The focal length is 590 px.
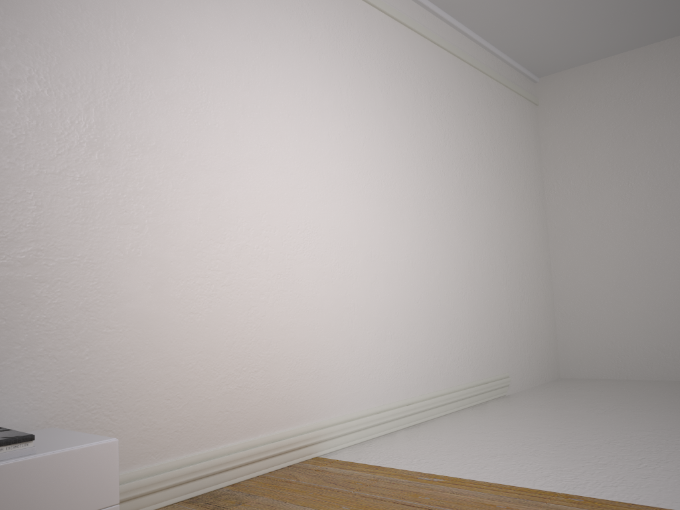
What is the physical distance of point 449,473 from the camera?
9.22ft

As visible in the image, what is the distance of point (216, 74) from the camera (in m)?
2.98

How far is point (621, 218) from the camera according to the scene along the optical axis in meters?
5.80

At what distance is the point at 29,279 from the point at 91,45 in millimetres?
1017

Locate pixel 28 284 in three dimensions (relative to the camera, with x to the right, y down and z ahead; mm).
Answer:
(-1243, 107, 2180)

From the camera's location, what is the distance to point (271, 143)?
3229 millimetres

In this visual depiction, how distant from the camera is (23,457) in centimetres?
164

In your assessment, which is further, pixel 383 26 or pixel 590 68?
pixel 590 68

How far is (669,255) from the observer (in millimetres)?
5513

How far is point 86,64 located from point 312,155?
135 centimetres

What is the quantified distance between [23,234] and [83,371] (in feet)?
1.88

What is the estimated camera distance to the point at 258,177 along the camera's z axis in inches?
123

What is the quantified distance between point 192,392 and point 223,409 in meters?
0.20

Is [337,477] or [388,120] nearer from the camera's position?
[337,477]

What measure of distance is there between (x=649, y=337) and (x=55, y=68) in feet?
17.5

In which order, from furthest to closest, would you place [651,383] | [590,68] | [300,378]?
[590,68], [651,383], [300,378]

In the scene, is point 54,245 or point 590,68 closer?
point 54,245

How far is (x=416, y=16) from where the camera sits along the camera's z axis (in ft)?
15.0

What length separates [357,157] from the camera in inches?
150

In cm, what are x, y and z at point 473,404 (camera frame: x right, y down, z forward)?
(87, 117, 462)

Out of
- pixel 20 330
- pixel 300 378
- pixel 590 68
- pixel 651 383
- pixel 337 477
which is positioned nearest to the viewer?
pixel 20 330

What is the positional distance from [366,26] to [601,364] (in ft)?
13.1

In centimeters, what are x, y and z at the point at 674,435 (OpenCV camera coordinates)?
(175, 101, 332)
